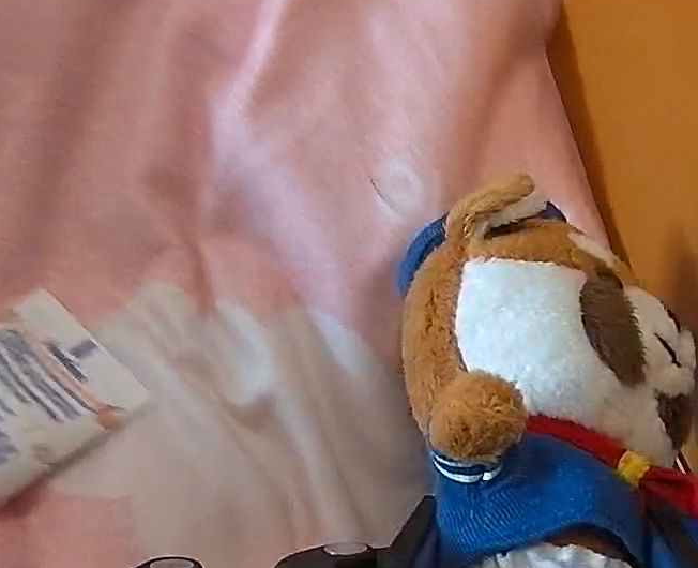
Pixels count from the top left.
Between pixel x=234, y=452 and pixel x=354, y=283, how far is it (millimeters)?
I'd say 62mm.
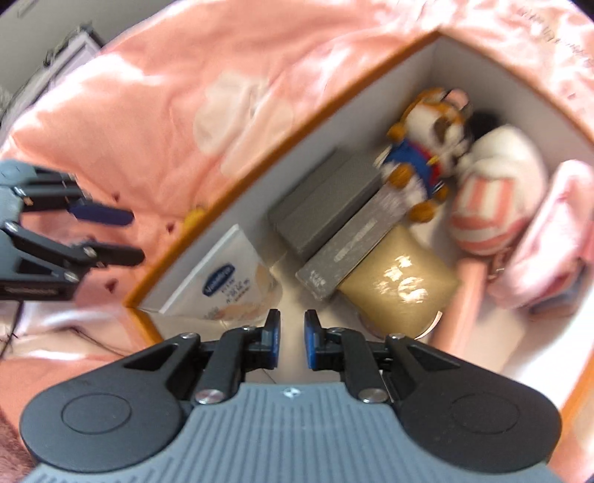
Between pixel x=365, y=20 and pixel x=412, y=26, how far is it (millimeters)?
I'd say 60mm.
